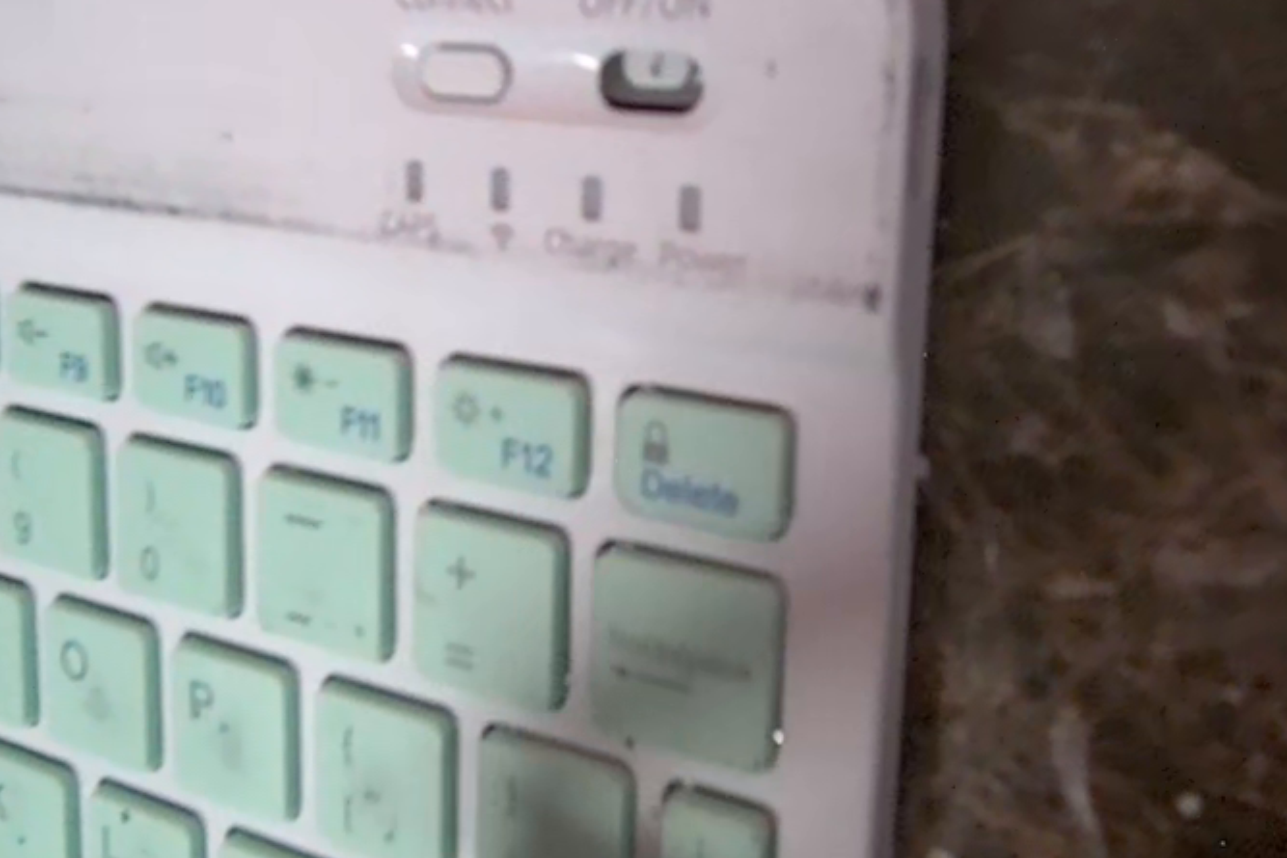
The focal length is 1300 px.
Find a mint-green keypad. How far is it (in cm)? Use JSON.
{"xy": [323, 529], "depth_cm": 10.7}
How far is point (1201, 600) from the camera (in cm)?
8.9
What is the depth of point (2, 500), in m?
0.124
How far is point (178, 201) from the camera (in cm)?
11.1
